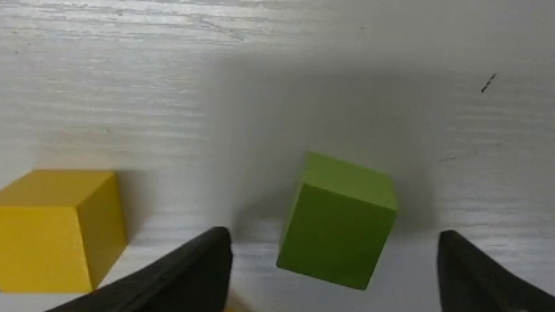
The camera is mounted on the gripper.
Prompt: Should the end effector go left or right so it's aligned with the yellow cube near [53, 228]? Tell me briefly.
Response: Left.

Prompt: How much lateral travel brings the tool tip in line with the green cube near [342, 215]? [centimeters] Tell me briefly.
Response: Something like 0.4 centimetres to the right.

